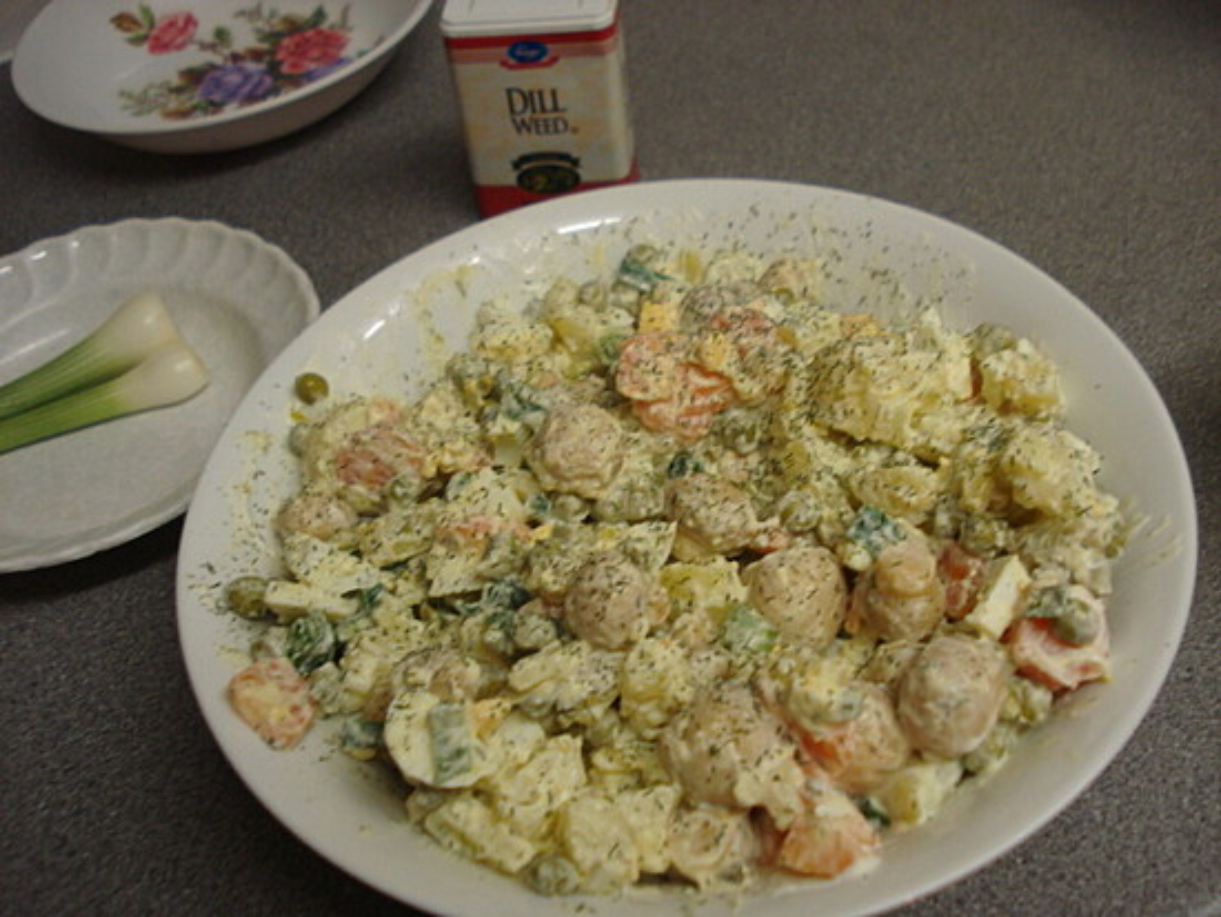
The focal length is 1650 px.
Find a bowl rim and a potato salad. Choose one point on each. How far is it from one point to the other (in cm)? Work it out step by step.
Bowl rim: pixel (611, 214), depth ~ 51.5 cm
Potato salad: pixel (687, 578), depth ~ 42.8 cm
Offset across the image ~ 10.9 cm
Depth offset = 51.5 - 42.8 = 8.7 cm
Straight-line distance = sqrt(offset across the image**2 + depth offset**2) = sqrt(10.9**2 + 8.7**2) = 13.9 cm
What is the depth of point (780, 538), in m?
0.43
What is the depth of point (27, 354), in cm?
60.7
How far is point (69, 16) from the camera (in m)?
0.71
